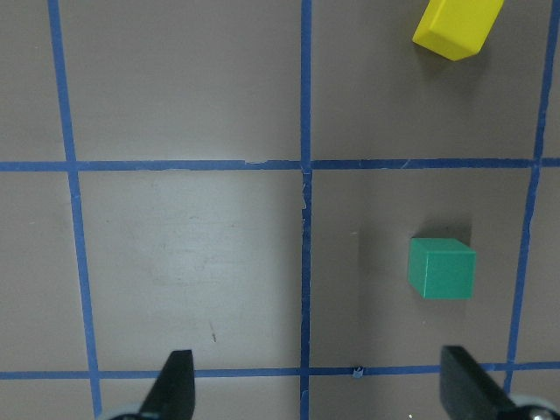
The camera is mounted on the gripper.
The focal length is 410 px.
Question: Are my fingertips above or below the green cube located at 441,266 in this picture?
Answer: below

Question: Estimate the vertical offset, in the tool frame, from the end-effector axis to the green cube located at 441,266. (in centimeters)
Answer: 2.2 down

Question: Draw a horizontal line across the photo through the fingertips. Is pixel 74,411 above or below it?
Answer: below

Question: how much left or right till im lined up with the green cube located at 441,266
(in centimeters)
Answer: 14.0 right

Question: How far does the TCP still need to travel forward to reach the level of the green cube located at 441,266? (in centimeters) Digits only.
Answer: 23.3

